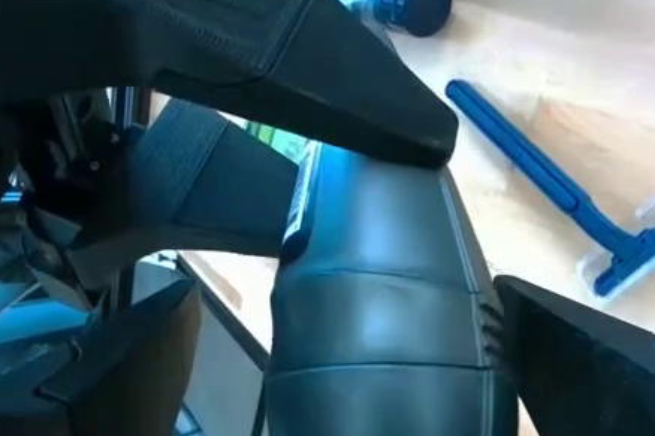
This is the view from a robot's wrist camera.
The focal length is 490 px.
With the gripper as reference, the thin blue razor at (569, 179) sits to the right.
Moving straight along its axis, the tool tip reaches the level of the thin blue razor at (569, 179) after 8.6 cm.
